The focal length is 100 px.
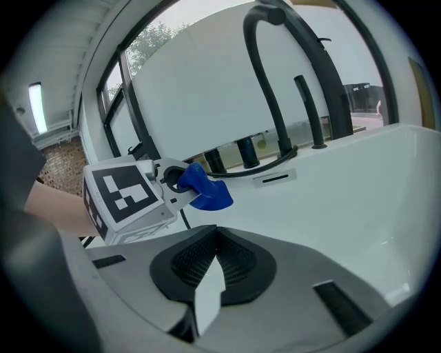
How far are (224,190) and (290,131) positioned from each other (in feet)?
2.34

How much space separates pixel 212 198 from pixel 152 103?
1.14 m

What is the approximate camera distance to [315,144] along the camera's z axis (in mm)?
218

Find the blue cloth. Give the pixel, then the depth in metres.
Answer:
[205, 189], 0.181 metres

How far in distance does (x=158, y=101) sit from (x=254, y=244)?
3.856 ft

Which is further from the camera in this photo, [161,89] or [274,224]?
[161,89]

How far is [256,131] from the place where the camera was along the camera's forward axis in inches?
26.64

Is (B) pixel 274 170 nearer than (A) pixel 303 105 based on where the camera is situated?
Yes

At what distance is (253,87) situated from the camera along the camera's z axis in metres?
0.55

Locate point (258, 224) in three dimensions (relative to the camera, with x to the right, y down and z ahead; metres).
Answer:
(0.116, 0.150, 0.289)

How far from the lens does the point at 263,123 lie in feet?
2.09

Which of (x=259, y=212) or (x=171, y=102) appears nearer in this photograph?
(x=259, y=212)

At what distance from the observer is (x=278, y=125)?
0.742ft

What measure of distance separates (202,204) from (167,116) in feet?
3.10

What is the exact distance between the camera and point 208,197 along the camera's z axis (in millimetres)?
188

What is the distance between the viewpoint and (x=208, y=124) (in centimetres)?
74.3

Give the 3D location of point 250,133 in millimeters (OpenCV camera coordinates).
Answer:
(218, -300, 693)

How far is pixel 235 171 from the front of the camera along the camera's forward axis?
0.30 meters
